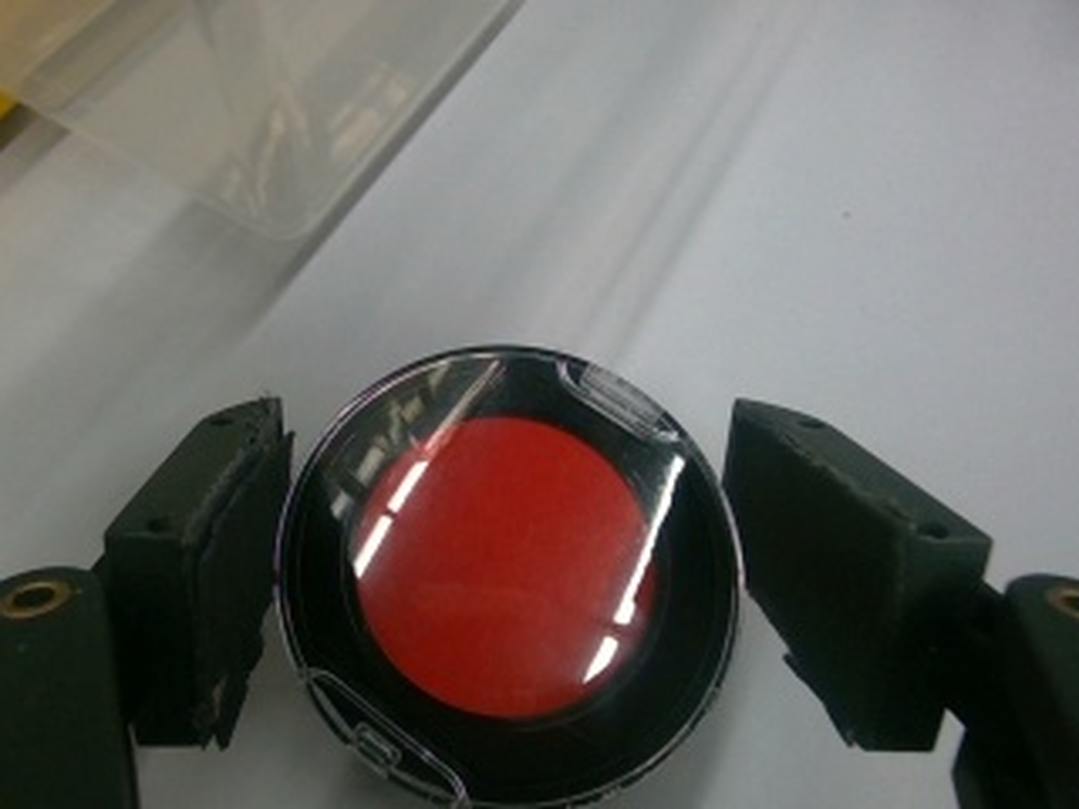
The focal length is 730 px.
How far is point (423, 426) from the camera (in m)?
0.089
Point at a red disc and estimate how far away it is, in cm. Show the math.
Location: (504, 541)
Edge pixels: (397, 459), (611, 673)
Apparent span = √((611 - 397)² + (673 - 459)²) = 303 px
Physical span ≈ 3.4 cm
Depth = focal length × physical span / apparent span = 730 × 3.4 / 303 = 8.2 cm
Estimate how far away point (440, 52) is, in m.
0.181
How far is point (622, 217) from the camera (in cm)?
15.9
